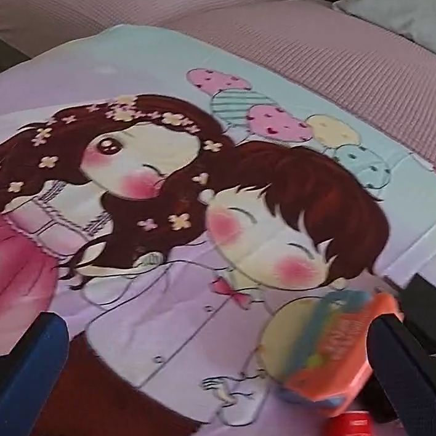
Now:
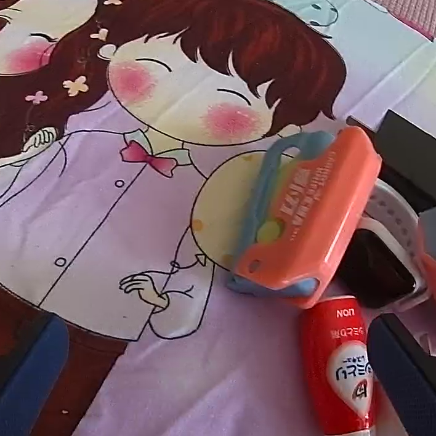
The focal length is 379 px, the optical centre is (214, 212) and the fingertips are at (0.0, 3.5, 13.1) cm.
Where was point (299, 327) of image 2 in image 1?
[324, 429]
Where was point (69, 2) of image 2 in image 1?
[175, 139]
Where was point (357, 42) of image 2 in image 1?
[402, 204]
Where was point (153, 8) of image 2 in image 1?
[243, 160]
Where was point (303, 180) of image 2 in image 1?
[344, 328]
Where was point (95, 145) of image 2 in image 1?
[192, 275]
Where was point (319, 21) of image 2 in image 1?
[374, 183]
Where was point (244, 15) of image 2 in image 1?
[314, 177]
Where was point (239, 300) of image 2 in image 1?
[285, 406]
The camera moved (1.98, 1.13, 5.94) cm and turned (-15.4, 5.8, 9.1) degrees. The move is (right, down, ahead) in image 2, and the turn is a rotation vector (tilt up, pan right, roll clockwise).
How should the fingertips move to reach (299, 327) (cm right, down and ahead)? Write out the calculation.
Match in image 1: (324, 429)
Lens distortion: too large to triangulate
Depth by eye ≈ 14.3 cm
Right of the camera ≈ 3.3 cm
Down from the camera ≈ 4.6 cm
Offset = (right, down, depth) - fingertips = (3.3, 4.6, 14.3) - (0.0, 3.5, 13.1) = (3.3, 1.1, 1.2) cm
Would closing now pinch that exact spot? maybe
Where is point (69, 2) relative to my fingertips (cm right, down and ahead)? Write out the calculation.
Match in image 1: (175, 139)
Lens distortion: too large to triangulate
Depth by eye ≈ 20.5 cm
Right of the camera ≈ -9.4 cm
Down from the camera ≈ -13.6 cm
Offset = (right, down, depth) - fingertips = (-9.4, -13.6, 20.5) - (0.0, 3.5, 13.1) = (-9.4, -17.1, 7.4) cm
Would closing now pinch that exact spot? no
